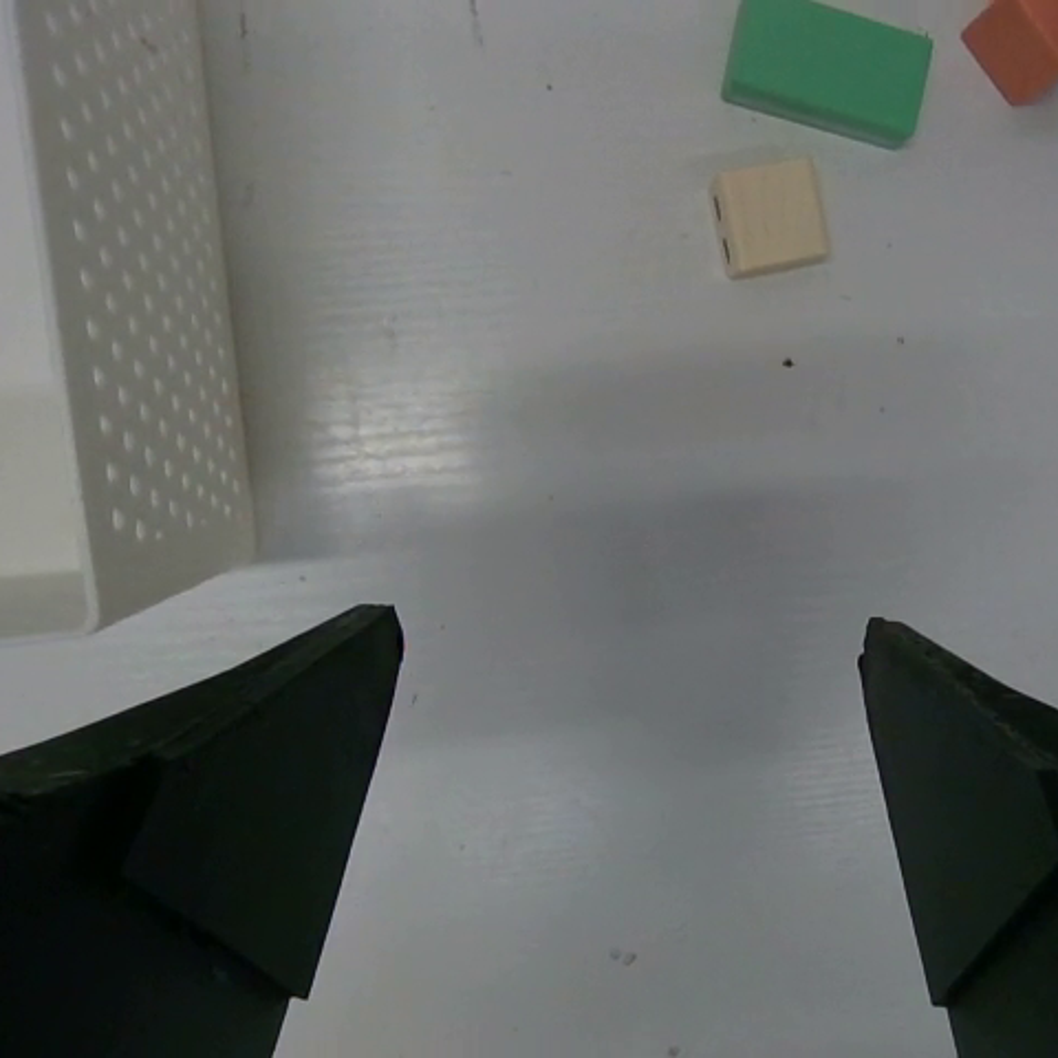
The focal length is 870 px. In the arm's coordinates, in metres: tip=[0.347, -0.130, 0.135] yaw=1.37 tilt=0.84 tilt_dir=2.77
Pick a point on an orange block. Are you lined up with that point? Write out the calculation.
Orange block: pixel (1028, 42)
Spot straight below the gripper: (567, 567)
Error right in the picture ≈ 0.133 m
Error up in the picture ≈ 0.158 m
Picture right, in the arm's axes = (cos(yaw), sin(yaw)) = (cos(1.37), sin(1.37)) = (0.199, 0.980)
Picture up, in the arm's axes = (-sin(yaw), cos(yaw)) = (-0.980, 0.199)
Move = error right * picture right + error up * picture up = 0.133 * (0.199, 0.980) + 0.158 * (-0.980, 0.199) = (-0.128, 0.162) m
Goal = tip + move = (0.347, -0.130) + (-0.128, 0.162) = (0.219, 0.032) m
Distance to move = sqrt((-0.128)^2 + 0.162^2) = 0.206 m
Lined up (within 0.02 m)? 0.206 >= 0.02, so no
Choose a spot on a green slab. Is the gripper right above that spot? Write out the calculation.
Green slab: pixel (814, 65)
Spot straight below the gripper: (567, 567)
Error right in the picture ≈ 0.070 m
Error up in the picture ≈ 0.149 m
Picture right, in the arm's axes = (cos(yaw), sin(yaw)) = (cos(1.37), sin(1.37)) = (0.199, 0.980)
Picture up, in the arm's axes = (-sin(yaw), cos(yaw)) = (-0.980, 0.199)
Move = error right * picture right + error up * picture up = 0.070 * (0.199, 0.980) + 0.149 * (-0.980, 0.199) = (-0.132, 0.098) m
Goal = tip + move = (0.347, -0.130) + (-0.132, 0.098) = (0.215, -0.032) m
Distance to move = sqrt((-0.132)^2 + 0.098^2) = 0.164 m
Lined up (within 0.02 m)? 0.164 >= 0.02, so no
